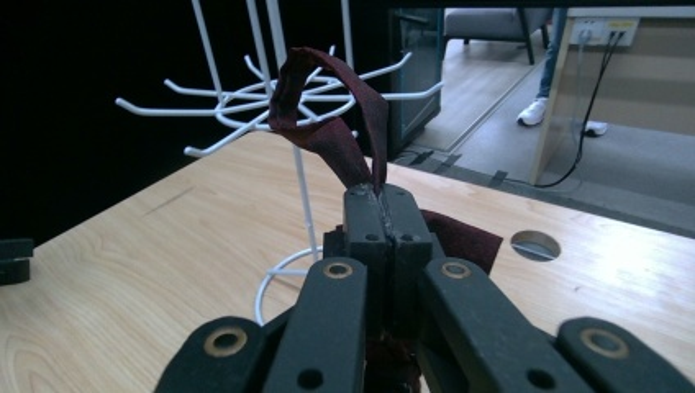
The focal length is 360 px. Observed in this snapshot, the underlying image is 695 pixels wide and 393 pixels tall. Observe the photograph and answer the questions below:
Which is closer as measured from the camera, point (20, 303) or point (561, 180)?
point (20, 303)

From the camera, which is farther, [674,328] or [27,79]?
[27,79]

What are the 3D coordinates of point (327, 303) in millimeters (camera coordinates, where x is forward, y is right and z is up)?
(62, -3, -19)

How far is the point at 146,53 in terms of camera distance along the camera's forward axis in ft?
2.769

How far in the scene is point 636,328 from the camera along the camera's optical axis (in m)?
0.296

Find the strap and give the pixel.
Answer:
(331, 123)

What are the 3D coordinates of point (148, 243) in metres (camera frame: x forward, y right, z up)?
(0.458, -0.257, -0.061)

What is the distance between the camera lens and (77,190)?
0.814 metres

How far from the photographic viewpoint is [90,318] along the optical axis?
0.366 metres

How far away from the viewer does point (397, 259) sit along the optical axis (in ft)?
0.260

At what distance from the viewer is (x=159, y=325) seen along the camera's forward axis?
350 millimetres

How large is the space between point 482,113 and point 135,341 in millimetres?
2214

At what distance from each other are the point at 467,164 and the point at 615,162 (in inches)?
25.47

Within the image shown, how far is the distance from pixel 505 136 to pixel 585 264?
1.716m

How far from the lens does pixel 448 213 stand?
44.4 cm

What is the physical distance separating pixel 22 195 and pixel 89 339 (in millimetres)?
598

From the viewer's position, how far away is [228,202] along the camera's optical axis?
1.700 ft

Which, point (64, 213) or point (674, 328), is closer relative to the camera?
point (674, 328)
